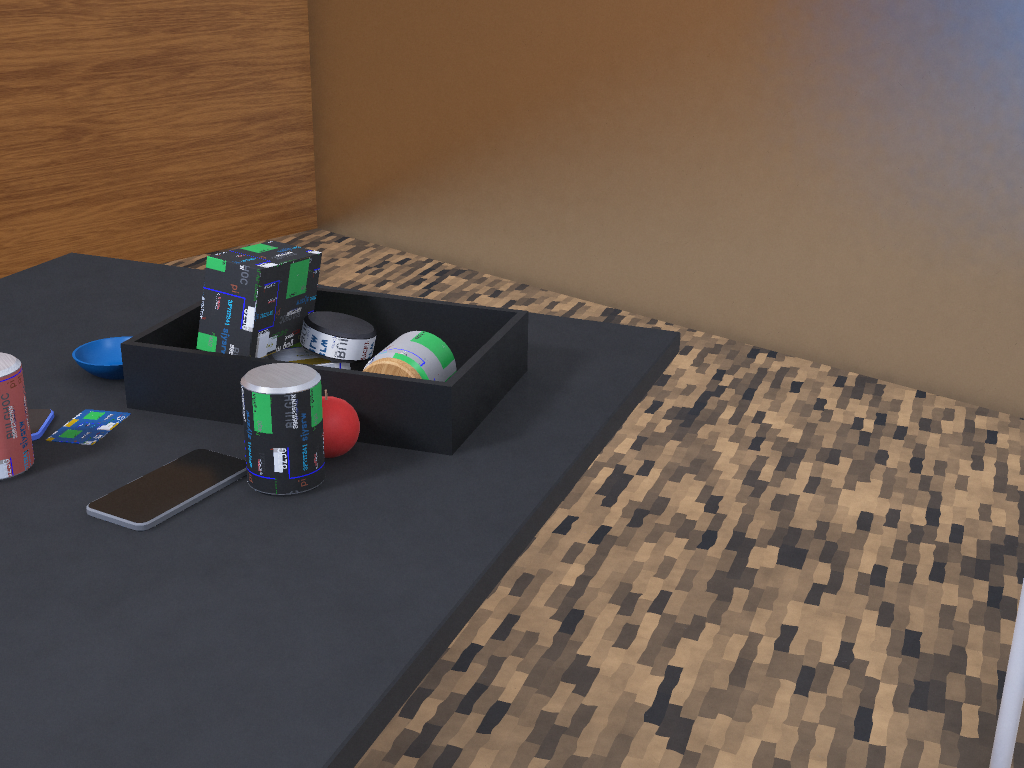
**Question:** Is it the can at 338,337 or pixel 141,182 that's closer to the camera? Tell me briefly.
**Answer:** The can at 338,337 is the nearer one.

**Question:** How far does pixel 462,520 sit from the can at 338,337? Round it. Tell me briefly.
**Answer:** Roughly 0.4 meters in a straight line.

**Question:** what is distance of pixel 430,319 to the camera
Round it. Tell me briefly.
**Answer:** That's 1.5 meters.

**Question:** What's the camera's distance to pixel 221,334? Round it. Tell me briefly.
**Answer:** Depth: 1.4 meters.

**Question:** Find out if the box at 257,298 is farther than 3 meters from the camera
Answer yes or no.
**Answer:** No.

**Question:** Depth to the card at 88,427, please. Round it. Tell me briefly.
**Answer:** That's 1.3 meters.

